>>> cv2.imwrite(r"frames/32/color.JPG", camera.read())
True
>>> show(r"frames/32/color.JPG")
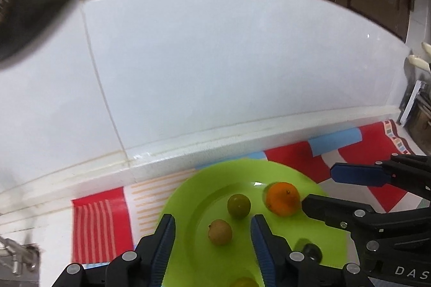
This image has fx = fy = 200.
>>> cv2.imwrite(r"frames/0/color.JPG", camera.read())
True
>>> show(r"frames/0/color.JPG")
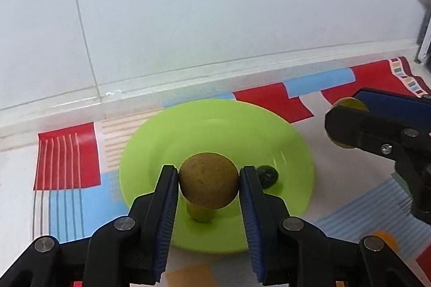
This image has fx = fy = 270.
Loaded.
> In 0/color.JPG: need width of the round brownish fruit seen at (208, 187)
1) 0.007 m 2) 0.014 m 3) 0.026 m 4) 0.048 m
3)
